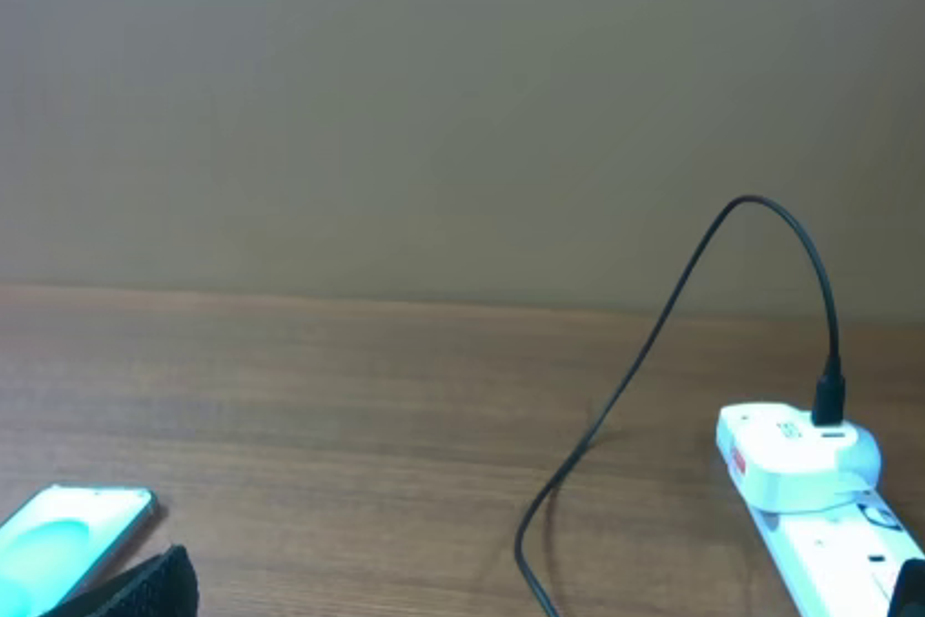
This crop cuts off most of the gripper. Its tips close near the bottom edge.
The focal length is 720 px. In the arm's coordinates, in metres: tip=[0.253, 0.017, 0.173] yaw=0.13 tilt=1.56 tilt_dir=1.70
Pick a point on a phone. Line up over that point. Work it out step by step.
Phone: at (49, 549)
Spot straight below the gripper: below the picture
Error right in the picture ≈ -0.245 m
Error up in the picture ≈ 0.203 m
Picture right, in the arm's axes = (cos(yaw), sin(yaw)) = (cos(0.13), sin(0.13)) = (0.992, 0.130)
Picture up, in the arm's axes = (-sin(yaw), cos(yaw)) = (-0.130, 0.992)
Move = error right × picture right + error up × picture up = -0.245 × (0.992, 0.130) + 0.203 × (-0.130, 0.992) = (-0.269, 0.170) m
Target = tip + move = (0.253, 0.017) + (-0.269, 0.170) = (-0.016, 0.187) m
Length of the move = √((-0.269)² + 0.170²) = 0.318 m
Lined up before moving (within 0.02 m)? 0.318 ≥ 0.02, so no
